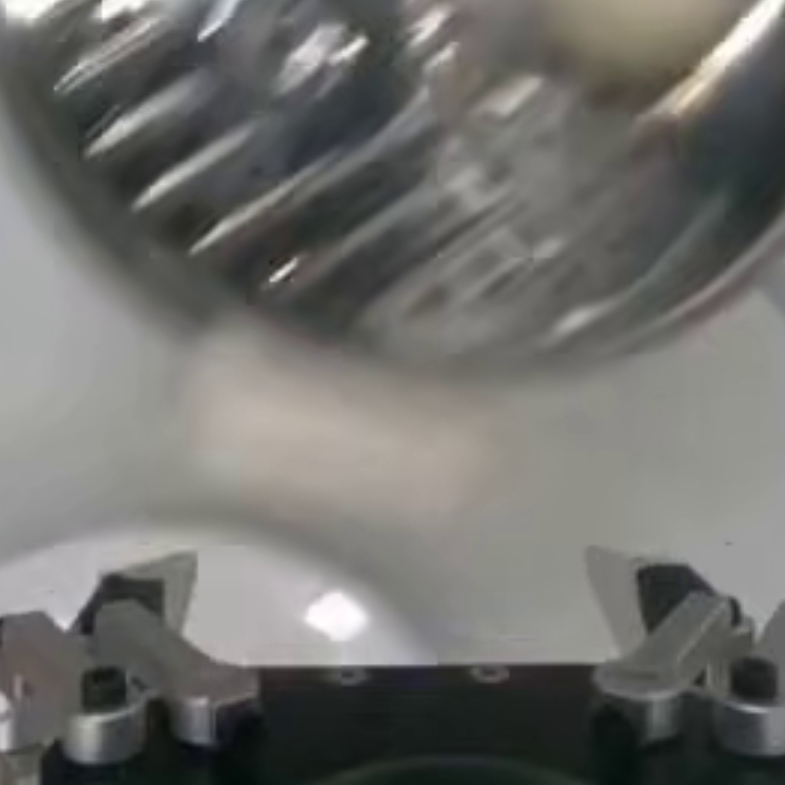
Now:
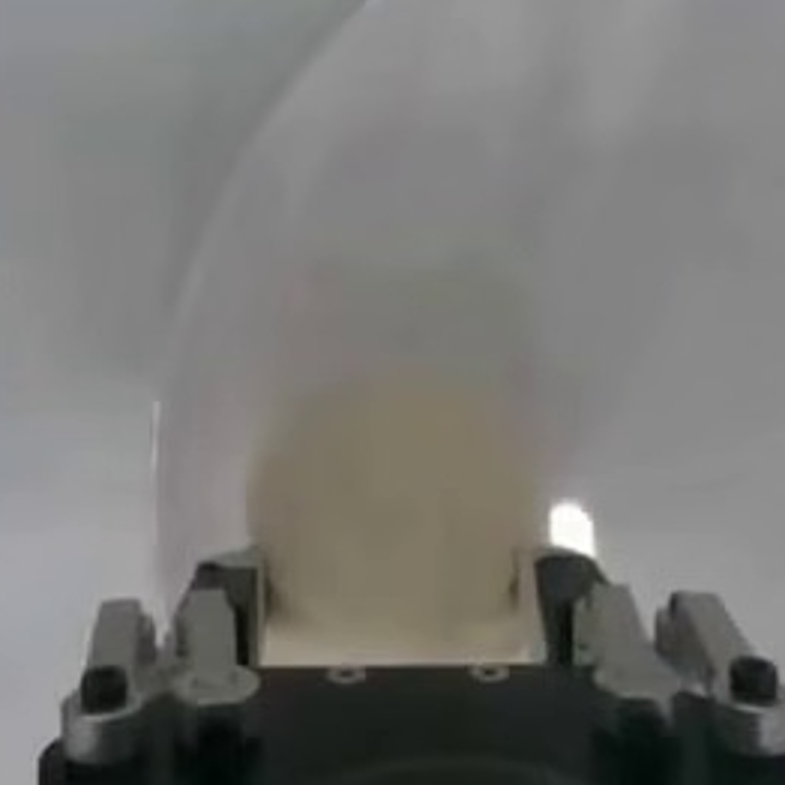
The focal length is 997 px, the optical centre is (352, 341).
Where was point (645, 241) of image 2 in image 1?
hidden
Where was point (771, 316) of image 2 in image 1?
hidden
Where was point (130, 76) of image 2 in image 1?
out of view
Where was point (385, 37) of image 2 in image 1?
out of view
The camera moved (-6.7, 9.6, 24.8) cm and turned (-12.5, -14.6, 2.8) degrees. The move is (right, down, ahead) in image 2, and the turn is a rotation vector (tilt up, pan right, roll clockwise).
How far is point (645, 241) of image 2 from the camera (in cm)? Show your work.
Match in image 1: hidden, so can't triangulate
Depth by eye ≈ 23.4 cm
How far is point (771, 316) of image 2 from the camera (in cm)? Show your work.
Match in image 1: hidden, so can't triangulate
Depth by eye ≈ 23.5 cm
